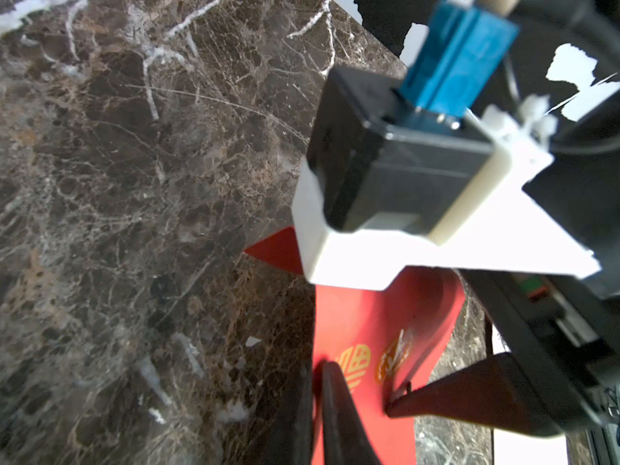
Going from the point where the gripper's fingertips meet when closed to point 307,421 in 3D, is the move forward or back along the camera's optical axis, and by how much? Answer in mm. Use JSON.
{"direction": "back", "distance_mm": 27}

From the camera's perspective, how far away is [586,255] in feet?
0.230

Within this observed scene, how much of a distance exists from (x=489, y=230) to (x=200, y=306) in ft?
0.426

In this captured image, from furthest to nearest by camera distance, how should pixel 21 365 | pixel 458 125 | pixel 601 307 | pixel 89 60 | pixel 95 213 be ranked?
pixel 89 60
pixel 95 213
pixel 21 365
pixel 601 307
pixel 458 125

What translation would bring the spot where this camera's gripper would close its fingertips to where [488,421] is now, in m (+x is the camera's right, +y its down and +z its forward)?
(0.055, 0.008, -0.013)

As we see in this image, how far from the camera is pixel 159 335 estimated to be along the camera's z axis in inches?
4.93

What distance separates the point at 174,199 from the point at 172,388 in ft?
0.291

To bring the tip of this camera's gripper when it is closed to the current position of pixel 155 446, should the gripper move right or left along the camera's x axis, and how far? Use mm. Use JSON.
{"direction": "left", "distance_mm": 66}

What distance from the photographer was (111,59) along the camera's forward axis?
15.4 centimetres

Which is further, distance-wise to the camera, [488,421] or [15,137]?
[15,137]

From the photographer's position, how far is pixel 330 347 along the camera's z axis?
96mm

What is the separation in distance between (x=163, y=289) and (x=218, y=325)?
0.032 metres

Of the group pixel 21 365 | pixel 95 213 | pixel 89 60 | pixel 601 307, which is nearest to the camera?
pixel 601 307

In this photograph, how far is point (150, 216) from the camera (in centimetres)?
13.9

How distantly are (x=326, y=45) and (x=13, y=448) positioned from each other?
33.0cm

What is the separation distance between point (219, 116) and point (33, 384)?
15.5 centimetres

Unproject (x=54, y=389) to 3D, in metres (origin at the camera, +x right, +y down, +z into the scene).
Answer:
(-0.100, 0.057, 0.104)

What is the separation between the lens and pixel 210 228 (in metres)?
0.152

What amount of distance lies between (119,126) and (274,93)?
111 mm

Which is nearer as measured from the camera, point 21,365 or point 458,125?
point 458,125

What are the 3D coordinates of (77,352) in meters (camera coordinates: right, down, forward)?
(-0.096, 0.046, 0.110)

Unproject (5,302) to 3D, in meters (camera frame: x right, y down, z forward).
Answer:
(-0.120, 0.026, 0.105)

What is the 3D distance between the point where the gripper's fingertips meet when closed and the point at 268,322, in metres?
0.060

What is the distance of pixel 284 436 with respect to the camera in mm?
64

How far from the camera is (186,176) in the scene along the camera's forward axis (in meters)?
0.154

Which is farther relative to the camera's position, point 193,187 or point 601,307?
point 193,187

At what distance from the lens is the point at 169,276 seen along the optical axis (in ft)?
0.442
